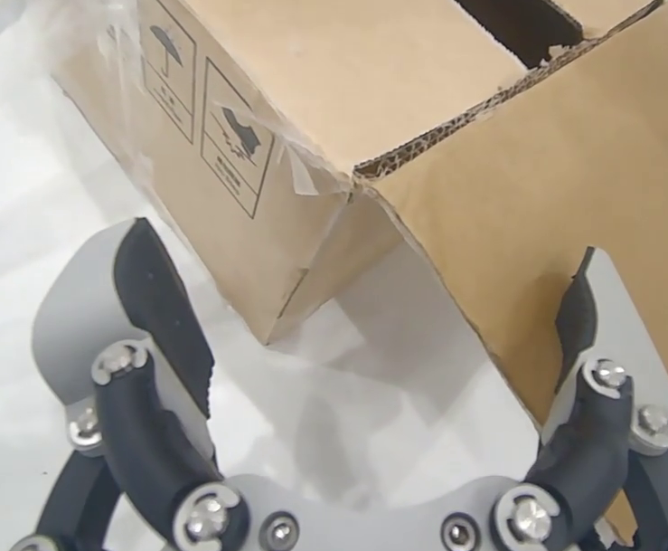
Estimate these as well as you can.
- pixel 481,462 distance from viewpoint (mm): 260
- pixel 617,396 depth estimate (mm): 78
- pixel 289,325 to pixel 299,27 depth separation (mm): 109
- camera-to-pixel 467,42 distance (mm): 142
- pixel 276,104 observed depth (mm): 111
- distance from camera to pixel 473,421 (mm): 268
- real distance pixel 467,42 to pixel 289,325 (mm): 157
